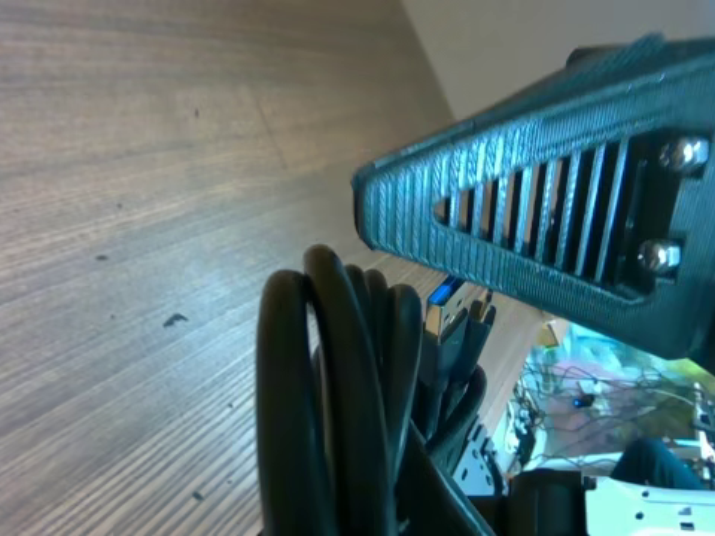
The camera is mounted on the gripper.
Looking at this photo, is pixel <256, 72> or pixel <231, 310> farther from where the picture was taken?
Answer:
Pixel <256, 72>
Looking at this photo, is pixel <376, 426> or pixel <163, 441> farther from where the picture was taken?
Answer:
Pixel <163, 441>
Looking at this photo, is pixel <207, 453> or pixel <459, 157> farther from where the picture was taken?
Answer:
Pixel <207, 453>
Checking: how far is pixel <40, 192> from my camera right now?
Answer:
0.304 meters
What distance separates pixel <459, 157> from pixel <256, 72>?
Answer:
0.450 meters
